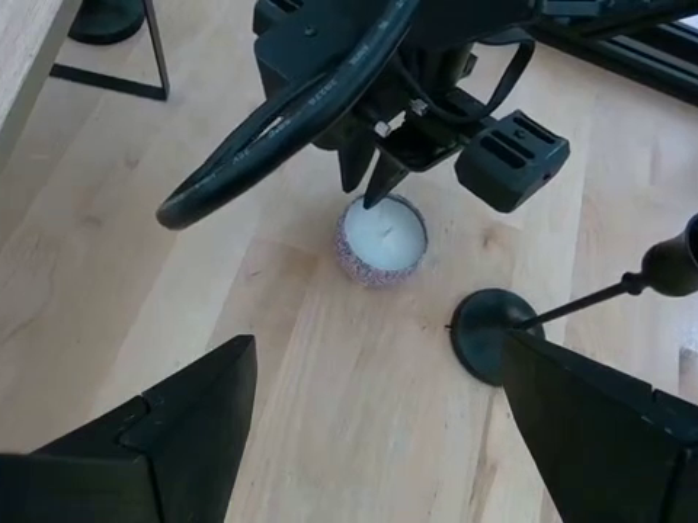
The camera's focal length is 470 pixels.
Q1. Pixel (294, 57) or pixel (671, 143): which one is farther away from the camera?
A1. pixel (671, 143)

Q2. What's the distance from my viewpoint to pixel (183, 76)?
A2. 354 mm

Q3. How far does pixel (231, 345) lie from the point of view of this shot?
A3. 98 mm

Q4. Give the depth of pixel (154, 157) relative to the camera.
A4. 327 mm

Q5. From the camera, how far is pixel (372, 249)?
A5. 304 mm

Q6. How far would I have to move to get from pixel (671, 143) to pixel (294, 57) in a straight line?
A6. 410 mm

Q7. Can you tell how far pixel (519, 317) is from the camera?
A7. 329 mm

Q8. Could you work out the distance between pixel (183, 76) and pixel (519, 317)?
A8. 304 mm

